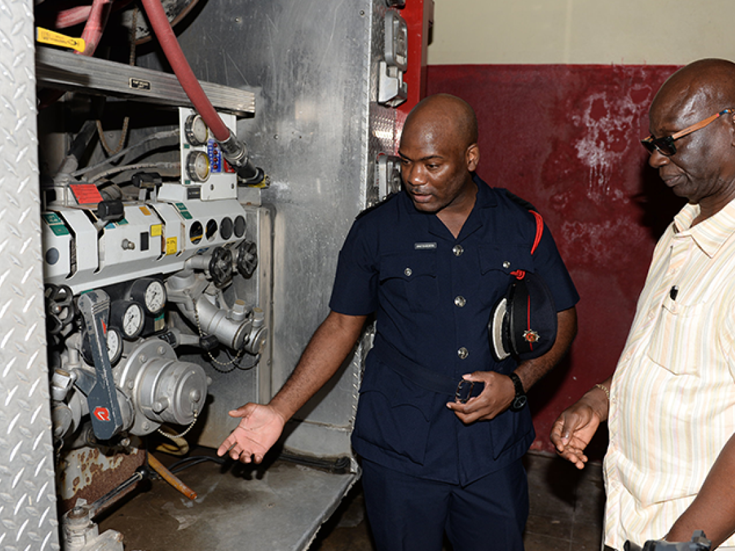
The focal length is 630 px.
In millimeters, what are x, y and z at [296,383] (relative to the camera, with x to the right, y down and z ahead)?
(-243, 368, 2148)

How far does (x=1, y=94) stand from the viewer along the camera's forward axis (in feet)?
3.89

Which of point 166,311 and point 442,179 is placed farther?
point 166,311

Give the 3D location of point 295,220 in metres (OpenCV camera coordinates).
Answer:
(-0.32, -0.25, 2.80)

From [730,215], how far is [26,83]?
1526 millimetres

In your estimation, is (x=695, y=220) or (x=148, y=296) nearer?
(x=695, y=220)

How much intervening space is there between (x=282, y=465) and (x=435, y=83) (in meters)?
2.34

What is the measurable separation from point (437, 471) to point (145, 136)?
7.01 feet

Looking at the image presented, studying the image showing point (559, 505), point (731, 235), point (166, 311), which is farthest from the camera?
point (559, 505)

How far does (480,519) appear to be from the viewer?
2081 mm

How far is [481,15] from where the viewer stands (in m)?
3.63

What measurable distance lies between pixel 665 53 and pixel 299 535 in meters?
3.01

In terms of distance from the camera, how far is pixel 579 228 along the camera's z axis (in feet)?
11.9

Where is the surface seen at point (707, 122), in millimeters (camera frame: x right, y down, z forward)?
(777, -350, 1444)

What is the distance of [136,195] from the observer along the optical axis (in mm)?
2646

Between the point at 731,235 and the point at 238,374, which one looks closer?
the point at 731,235

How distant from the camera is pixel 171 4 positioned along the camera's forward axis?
2.58 metres

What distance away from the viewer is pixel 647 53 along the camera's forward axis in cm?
338

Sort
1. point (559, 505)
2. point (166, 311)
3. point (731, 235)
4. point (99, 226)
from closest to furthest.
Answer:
point (731, 235)
point (99, 226)
point (166, 311)
point (559, 505)

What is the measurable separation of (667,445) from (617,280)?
7.42 feet

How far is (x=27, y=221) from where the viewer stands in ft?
4.09

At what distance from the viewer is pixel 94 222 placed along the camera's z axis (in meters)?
1.95

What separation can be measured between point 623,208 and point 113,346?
2.77 m
